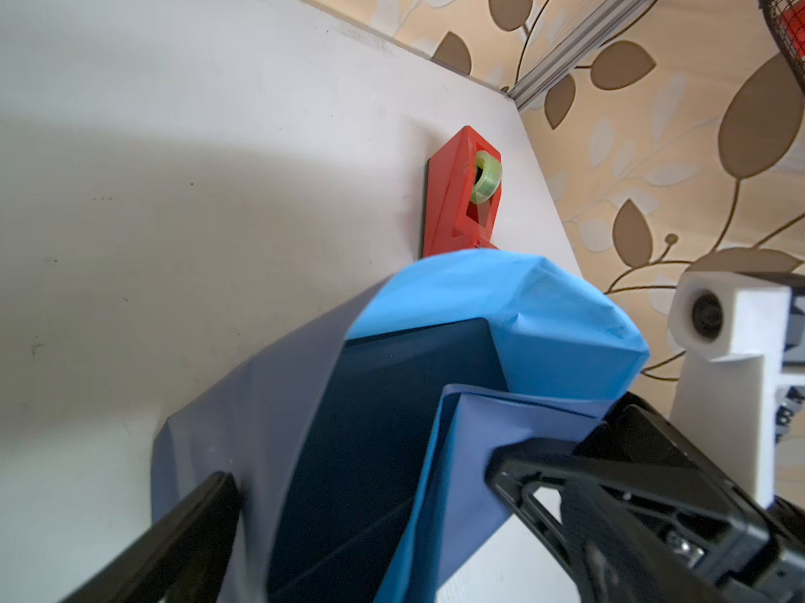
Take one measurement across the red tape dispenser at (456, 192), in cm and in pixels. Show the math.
Real size: about 8.1 cm
Edges: (425, 190), (500, 195)
Size in pixels = sqrt((500 - 425)^2 + (195 - 190)^2) = 75 px
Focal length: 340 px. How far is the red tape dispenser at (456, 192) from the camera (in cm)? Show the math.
Distance = focal length * real size / size in pixels = 340 * 8.1 / 75 = 36.7 cm
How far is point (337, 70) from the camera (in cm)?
37.2
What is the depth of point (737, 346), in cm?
13.4
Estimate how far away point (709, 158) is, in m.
0.521
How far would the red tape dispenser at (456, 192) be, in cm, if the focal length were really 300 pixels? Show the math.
Distance = focal length * real size / size in pixels = 300 * 8.1 / 75 = 32.4 cm
